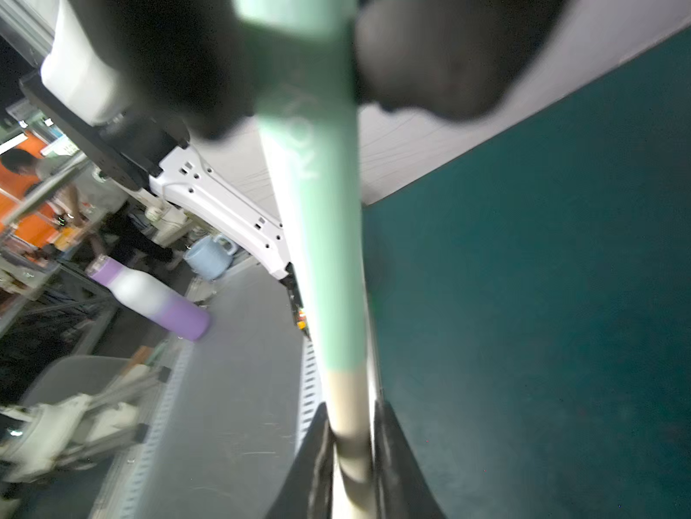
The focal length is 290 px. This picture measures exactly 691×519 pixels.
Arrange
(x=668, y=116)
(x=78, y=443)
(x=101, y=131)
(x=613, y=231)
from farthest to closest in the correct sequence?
(x=78, y=443) > (x=668, y=116) > (x=613, y=231) > (x=101, y=131)

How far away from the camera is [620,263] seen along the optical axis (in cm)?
33.7

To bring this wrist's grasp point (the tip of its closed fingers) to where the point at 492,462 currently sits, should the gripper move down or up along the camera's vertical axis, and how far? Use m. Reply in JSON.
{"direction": "down", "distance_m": 0.140}

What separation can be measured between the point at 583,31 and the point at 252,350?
806 mm

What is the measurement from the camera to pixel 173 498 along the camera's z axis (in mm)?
456

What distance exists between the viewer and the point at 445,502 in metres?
0.292

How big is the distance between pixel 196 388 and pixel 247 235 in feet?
1.255

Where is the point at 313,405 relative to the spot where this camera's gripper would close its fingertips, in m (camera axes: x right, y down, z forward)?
(-0.048, 0.150, 0.333)

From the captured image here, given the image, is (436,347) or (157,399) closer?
(436,347)

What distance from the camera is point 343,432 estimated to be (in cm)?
7.5

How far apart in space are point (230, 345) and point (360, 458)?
0.593 m

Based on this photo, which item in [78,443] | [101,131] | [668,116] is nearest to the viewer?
[101,131]

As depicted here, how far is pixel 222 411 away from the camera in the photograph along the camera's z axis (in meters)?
0.513

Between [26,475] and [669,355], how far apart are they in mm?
1025

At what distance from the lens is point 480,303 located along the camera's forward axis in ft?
1.298

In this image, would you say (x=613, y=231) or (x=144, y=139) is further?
(x=613, y=231)

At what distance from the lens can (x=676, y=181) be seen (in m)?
0.360

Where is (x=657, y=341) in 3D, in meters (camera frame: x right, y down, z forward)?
(0.306, 0.075, 0.282)

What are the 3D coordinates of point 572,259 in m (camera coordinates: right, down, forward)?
(0.290, 0.000, 0.367)

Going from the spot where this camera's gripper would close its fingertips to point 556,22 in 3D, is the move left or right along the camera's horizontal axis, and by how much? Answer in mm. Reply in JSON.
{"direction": "right", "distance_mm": 30}

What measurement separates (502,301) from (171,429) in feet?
1.987

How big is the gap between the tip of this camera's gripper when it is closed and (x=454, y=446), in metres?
0.283

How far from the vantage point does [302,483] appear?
65 millimetres

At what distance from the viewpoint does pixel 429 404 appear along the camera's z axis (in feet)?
1.158

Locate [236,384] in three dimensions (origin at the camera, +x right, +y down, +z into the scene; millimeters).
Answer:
(-196, 210, 534)

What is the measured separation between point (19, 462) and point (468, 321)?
2.883ft

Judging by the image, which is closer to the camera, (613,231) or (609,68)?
(613,231)
